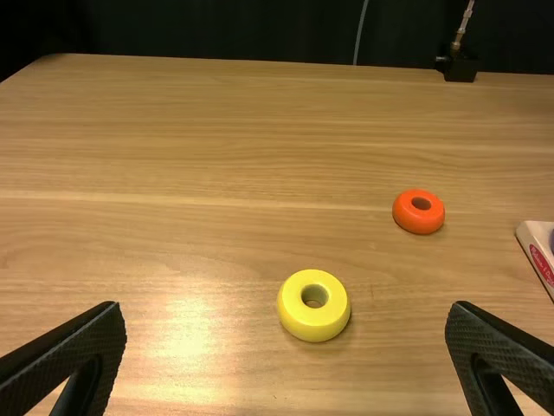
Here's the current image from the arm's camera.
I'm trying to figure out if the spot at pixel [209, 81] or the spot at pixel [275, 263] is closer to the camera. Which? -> spot at pixel [275, 263]
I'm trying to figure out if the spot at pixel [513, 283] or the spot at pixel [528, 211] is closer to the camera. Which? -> spot at pixel [513, 283]
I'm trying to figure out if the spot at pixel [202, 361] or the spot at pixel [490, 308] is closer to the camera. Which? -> spot at pixel [202, 361]
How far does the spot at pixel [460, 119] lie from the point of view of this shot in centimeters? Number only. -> 44.4
